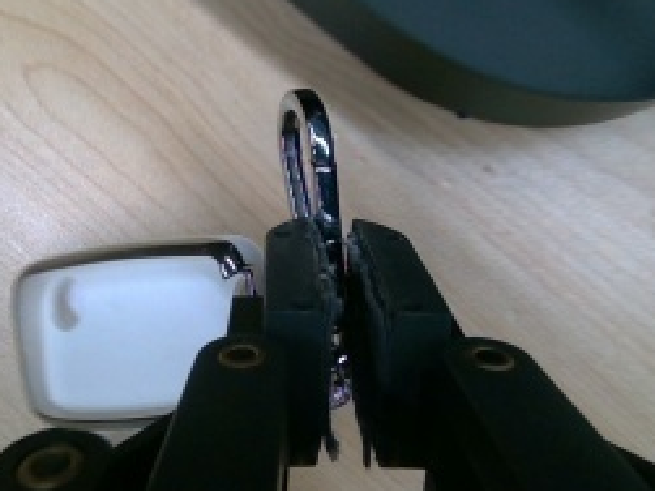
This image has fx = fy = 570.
distance the spot at (11, 455) and the small white rounded-rectangle tag located at (126, 327)
I need it in millimetres.
Answer: 90 millimetres
Guess how far the small white rounded-rectangle tag located at (126, 327) is from the lens. I need it in millimetres.
Answer: 144 millimetres
which one closer to camera, the spot at (311, 265) or the spot at (79, 155)?
Answer: the spot at (311, 265)
More than 300 millimetres between the camera and the spot at (189, 134)? Yes or no?
Answer: no
Please tell me the depth of the spot at (533, 238) as seen from the camera. I need it in millimetres.
Answer: 152 millimetres
